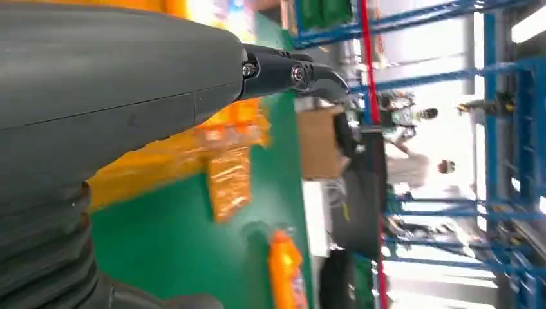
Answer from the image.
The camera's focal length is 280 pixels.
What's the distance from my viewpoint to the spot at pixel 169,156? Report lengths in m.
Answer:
0.380 m.
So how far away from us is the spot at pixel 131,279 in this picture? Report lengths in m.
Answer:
0.330 m.
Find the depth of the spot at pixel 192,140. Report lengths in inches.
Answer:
16.1 in.
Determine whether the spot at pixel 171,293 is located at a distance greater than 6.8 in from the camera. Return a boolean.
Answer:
True
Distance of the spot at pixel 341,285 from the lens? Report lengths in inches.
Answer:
37.6 in.
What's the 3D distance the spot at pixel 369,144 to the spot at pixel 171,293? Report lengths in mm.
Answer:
1187 mm.
